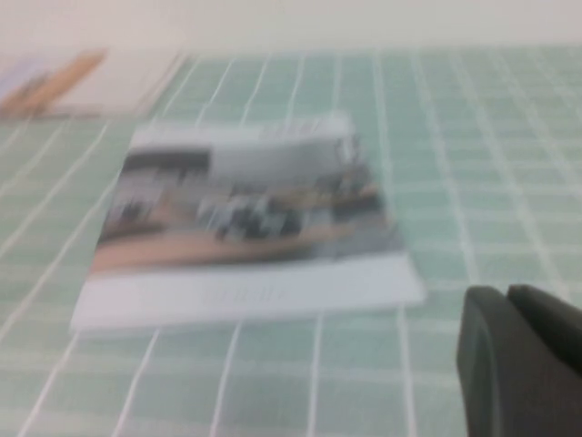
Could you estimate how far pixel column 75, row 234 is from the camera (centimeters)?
About 42.2 cm.

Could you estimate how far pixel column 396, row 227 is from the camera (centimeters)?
About 40.5 cm.

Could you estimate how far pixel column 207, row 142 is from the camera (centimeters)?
About 53.3 cm.

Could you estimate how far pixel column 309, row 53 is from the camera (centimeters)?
About 75.3 cm.

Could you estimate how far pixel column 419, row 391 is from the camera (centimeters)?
About 28.5 cm.

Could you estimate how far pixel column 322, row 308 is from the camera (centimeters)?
About 33.8 cm.

